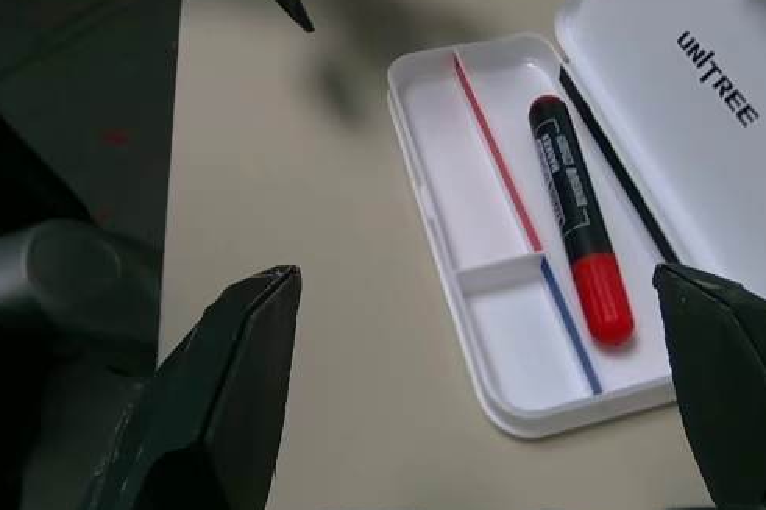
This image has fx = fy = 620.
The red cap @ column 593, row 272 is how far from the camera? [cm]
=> Approx. 22.5 centimetres
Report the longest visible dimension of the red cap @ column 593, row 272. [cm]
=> Approx. 3.4 centimetres
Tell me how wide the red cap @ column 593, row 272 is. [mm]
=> Approx. 15 millimetres
